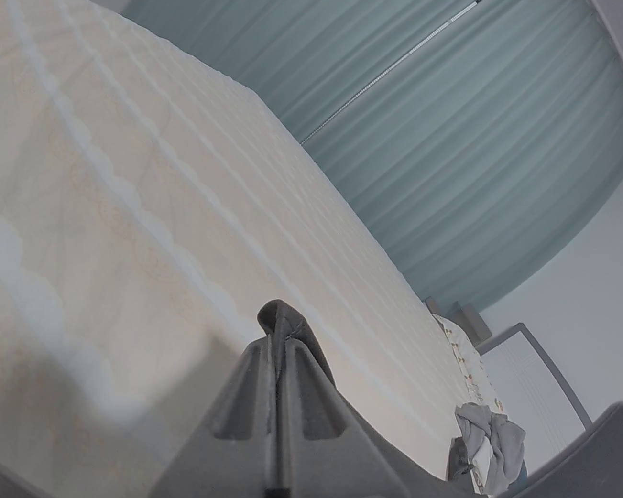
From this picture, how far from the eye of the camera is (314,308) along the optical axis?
0.23 meters

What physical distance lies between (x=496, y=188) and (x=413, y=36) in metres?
0.97

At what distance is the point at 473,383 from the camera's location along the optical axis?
0.93 m

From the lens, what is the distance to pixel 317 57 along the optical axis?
1.06m

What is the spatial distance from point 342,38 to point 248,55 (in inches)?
20.25

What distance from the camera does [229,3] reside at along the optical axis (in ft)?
3.04

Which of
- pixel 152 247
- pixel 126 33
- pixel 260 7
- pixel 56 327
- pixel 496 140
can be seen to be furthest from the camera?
pixel 496 140

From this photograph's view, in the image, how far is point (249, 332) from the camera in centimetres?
14.3

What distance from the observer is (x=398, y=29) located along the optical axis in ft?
3.18

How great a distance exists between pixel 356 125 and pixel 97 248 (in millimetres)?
1334

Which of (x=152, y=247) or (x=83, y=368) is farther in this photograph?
(x=152, y=247)

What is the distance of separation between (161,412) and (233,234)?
0.443 feet

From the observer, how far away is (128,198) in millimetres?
113

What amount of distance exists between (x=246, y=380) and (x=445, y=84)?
1.54 m

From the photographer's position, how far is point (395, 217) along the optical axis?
139.6 centimetres

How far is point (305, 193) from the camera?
0.48 m

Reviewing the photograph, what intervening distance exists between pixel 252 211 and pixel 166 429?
7.84 inches

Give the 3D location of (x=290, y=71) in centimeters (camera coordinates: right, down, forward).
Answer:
(-8.7, -92.4, 109.8)

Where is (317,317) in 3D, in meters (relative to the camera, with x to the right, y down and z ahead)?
(0.006, 0.062, 0.225)

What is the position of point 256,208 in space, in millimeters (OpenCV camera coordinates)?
(-57, -42, 251)

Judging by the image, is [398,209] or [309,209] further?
[398,209]

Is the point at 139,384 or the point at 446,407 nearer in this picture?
the point at 139,384

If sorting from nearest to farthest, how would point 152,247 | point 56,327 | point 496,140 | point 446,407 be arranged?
point 56,327, point 152,247, point 446,407, point 496,140
